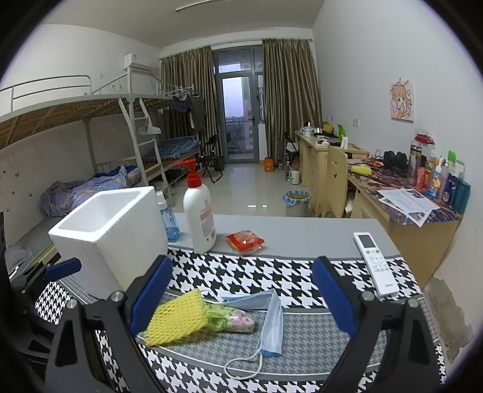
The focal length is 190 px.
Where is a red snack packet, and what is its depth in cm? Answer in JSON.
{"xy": [245, 240], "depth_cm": 38.4}
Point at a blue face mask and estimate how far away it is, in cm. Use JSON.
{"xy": [269, 311], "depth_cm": 21.7}
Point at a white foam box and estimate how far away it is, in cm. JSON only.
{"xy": [112, 233], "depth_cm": 20.5}
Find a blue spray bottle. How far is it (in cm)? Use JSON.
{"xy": [167, 221], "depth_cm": 41.8}
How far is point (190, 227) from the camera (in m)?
0.36
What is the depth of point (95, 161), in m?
2.05
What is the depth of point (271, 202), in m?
2.28
